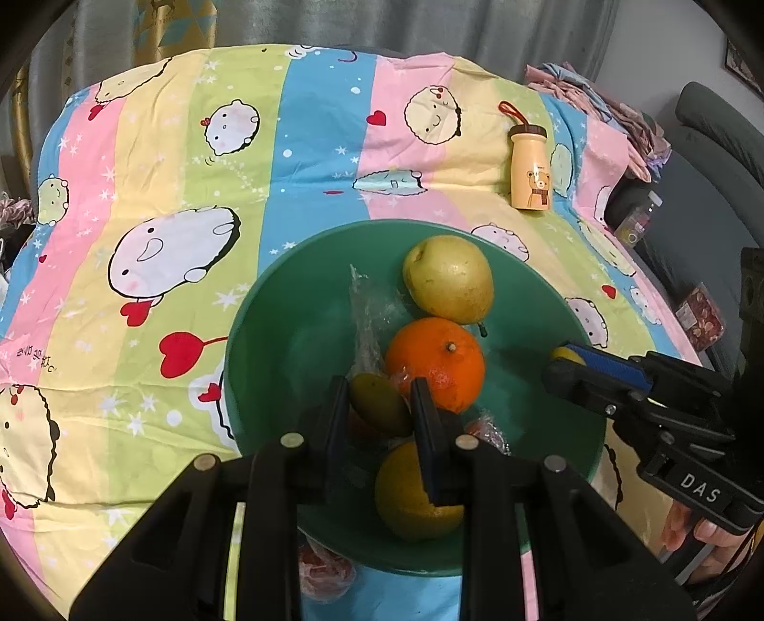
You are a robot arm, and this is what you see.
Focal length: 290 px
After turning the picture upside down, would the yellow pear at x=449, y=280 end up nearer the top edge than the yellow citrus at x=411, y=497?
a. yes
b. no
b
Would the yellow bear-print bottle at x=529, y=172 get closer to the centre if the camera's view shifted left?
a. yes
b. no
b
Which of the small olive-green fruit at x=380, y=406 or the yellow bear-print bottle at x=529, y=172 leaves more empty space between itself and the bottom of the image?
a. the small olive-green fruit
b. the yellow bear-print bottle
b
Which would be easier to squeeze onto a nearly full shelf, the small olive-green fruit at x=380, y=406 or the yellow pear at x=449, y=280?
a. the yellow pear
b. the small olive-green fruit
b
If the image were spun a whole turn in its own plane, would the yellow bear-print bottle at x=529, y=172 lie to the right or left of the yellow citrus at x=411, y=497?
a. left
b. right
b
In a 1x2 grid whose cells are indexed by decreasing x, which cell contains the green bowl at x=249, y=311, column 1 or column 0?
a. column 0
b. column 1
b
